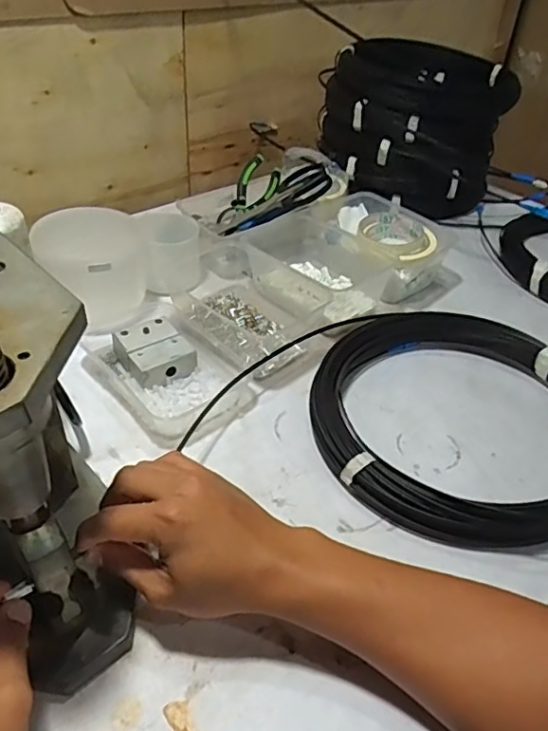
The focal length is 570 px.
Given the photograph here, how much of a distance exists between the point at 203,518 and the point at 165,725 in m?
0.130

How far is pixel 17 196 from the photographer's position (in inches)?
33.69

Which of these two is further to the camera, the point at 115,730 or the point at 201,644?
the point at 201,644

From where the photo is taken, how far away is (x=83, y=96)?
2.796 ft

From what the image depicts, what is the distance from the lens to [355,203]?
808mm

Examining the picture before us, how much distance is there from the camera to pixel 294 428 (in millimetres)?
551

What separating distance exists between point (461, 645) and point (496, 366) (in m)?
0.375

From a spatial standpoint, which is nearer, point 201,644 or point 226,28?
point 201,644

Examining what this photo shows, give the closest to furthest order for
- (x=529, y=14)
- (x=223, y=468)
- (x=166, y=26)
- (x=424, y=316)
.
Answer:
(x=223, y=468) → (x=424, y=316) → (x=166, y=26) → (x=529, y=14)

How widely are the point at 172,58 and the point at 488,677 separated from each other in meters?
0.949

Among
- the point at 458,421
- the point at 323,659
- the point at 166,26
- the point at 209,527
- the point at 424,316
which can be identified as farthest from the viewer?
the point at 166,26

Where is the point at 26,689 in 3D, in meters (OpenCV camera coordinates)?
(-0.132, 0.173, 0.302)

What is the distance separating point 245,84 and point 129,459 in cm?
79.3

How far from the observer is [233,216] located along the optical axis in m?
0.785

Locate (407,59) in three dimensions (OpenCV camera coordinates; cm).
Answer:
(22.5, -51.7, 95.5)

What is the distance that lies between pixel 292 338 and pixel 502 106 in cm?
56.6

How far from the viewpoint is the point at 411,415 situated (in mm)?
571

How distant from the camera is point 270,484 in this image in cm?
49.8

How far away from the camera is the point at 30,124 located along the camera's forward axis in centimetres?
82.1

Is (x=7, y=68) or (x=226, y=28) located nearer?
(x=7, y=68)

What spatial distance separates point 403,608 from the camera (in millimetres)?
334

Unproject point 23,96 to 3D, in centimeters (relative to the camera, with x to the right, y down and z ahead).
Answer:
(-35.2, -37.8, 79.4)

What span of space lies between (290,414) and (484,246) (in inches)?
17.75
